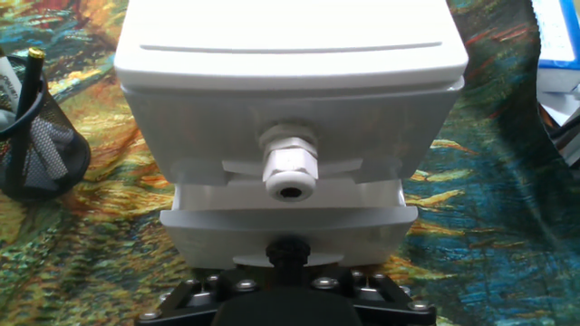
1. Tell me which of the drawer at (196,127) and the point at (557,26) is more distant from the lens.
The point at (557,26)
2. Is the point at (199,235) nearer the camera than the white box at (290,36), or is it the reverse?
The white box at (290,36)
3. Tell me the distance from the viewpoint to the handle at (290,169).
19.2 cm
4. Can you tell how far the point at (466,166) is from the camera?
39.6 cm
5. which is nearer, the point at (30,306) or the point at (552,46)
The point at (30,306)
